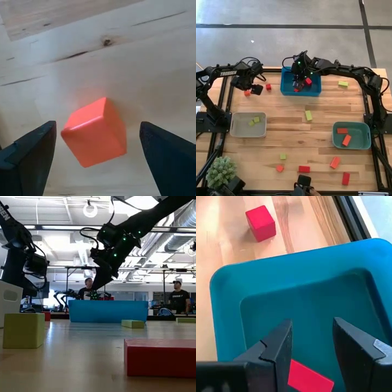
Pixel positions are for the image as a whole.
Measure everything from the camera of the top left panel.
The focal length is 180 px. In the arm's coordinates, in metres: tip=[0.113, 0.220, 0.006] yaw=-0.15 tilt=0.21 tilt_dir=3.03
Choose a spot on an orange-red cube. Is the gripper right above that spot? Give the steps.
Orange-red cube: pixel (95, 132)
Where the gripper would land: (101, 130)
Offset right in the image ~ -0.003 m
Offset up in the image ~ 0.004 m
Image right, in the arm's axes = (cos(yaw), sin(yaw)) = (cos(-0.15), sin(-0.15)) = (0.989, -0.149)
Image up, in the arm's axes = (-sin(yaw), cos(yaw)) = (0.149, 0.989)
Move = offset right * image right + offset up * image up = -0.003 * (0.989, -0.149) + 0.004 * (0.149, 0.989) = (-0.002, 0.004) m
Goal = tip + move = (0.113, 0.220) + (-0.002, 0.004) = (0.111, 0.224) m
Distance to move = sqrt((-0.002)**2 + 0.004**2) = 0.004 m
Lined up (within 0.02 m)? 0.004 < 0.02, so yes
